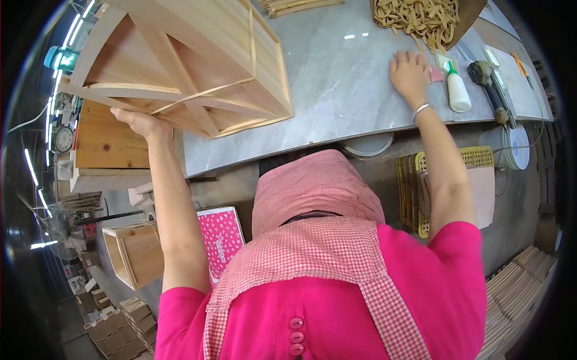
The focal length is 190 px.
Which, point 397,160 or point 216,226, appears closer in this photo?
point 216,226

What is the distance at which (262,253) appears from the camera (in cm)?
22.0

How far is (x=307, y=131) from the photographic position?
1.391 feet

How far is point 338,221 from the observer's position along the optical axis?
250 mm

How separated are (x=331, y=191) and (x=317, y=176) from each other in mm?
62

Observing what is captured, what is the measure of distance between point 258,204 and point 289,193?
0.366ft

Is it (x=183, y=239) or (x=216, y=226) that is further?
(x=216, y=226)

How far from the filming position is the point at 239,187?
4.063 feet

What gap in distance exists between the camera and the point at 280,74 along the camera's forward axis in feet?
1.298

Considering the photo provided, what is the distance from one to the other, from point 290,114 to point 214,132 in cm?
20.4

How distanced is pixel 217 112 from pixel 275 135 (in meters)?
0.154

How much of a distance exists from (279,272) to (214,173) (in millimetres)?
1247

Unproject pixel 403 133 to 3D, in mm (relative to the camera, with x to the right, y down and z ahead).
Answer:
(666, -278, 862)

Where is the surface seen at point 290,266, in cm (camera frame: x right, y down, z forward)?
(0.6, 8.9, 18.4)

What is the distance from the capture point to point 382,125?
371mm

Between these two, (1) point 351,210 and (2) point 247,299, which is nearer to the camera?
(2) point 247,299

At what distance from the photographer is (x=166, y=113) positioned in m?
0.301

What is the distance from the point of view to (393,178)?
0.974 m

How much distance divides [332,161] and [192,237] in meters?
0.432

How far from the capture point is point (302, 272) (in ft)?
0.558

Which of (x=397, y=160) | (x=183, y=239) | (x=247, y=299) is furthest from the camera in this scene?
(x=397, y=160)

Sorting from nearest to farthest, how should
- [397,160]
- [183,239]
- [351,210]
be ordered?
[183,239] < [351,210] < [397,160]

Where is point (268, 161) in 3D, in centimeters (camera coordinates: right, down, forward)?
(-5.7, -7.5, 63.6)
